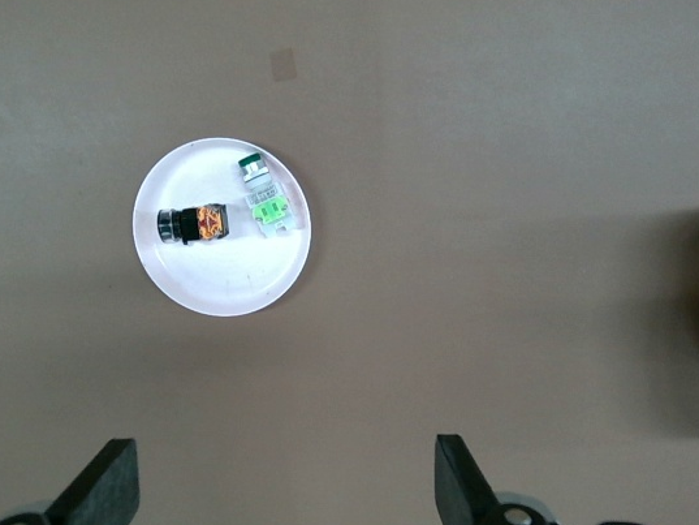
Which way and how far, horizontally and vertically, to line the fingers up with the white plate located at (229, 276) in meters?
left 0.090 m / up 0.007 m
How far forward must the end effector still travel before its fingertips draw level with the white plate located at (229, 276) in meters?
0.383 m
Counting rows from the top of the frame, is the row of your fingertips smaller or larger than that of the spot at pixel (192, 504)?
smaller
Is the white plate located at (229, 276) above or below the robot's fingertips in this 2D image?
above
